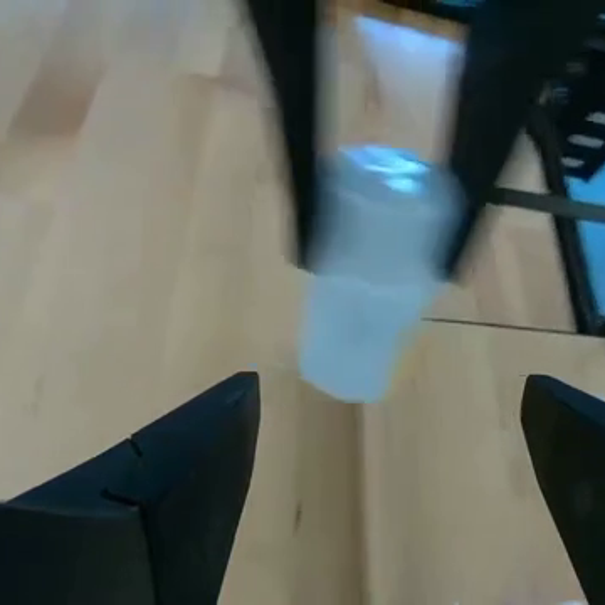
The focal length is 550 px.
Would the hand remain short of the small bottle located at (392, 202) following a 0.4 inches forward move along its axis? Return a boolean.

true

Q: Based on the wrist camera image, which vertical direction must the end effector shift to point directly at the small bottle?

up

